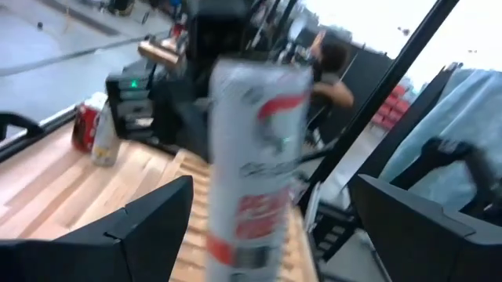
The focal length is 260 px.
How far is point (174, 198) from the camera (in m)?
0.086
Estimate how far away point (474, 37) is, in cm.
324.1
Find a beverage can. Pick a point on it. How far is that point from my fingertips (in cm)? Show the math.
Where the fingertips would meet: at (276, 187), depth ≈ 11.0 cm
Beverage can: at (88, 109), depth ≈ 56.4 cm
Ahead = object depth - fingertip depth = 56.4 - 11.0 = 45.4 cm
Right of the fingertips ≈ -37.8 cm
Down from the fingertips ≈ -9.5 cm
Total distance = sqrt(ahead^2 + right^2 + down^2) = sqrt(45.4^2 + (-37.8)^2 + (-9.5)^2) = 59.8 cm
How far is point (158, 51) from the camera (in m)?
1.653
